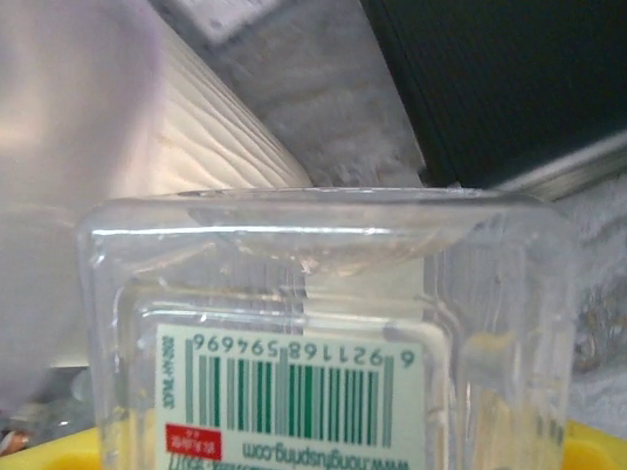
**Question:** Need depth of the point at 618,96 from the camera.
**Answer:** 0.259 meters

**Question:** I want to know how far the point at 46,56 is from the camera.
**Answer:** 0.159 meters

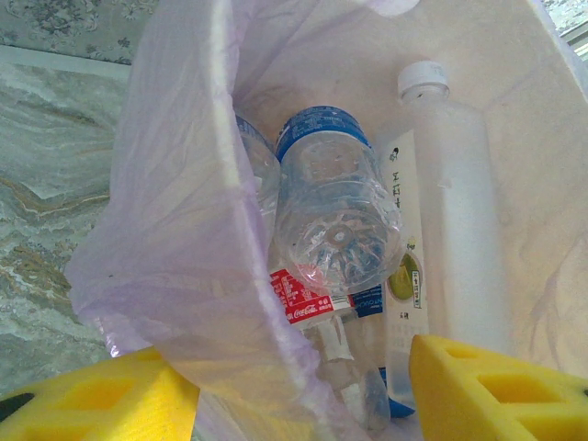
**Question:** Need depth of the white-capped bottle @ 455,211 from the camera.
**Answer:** 0.194 meters

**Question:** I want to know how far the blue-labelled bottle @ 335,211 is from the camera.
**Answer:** 0.167 meters

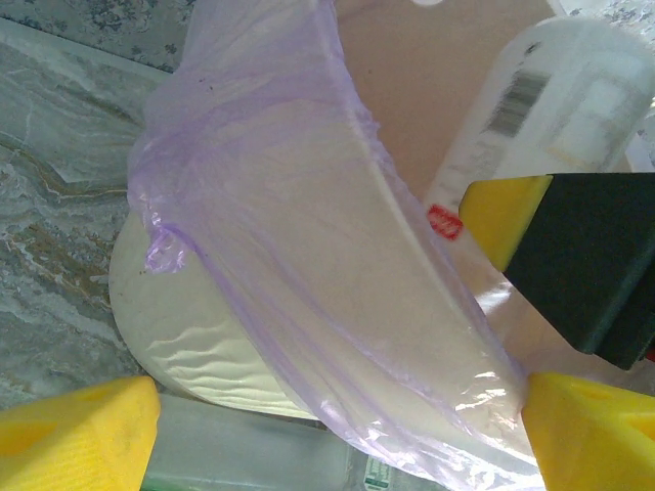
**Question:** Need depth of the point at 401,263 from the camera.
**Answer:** 0.083 meters

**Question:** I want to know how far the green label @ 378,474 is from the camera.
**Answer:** 0.350 meters

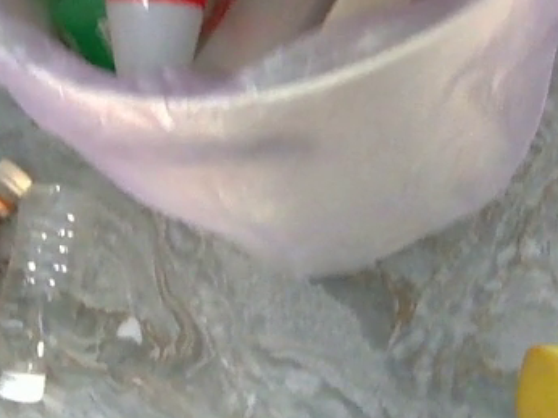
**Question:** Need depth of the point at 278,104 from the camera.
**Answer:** 0.175 meters

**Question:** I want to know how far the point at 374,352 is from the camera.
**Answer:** 0.439 meters

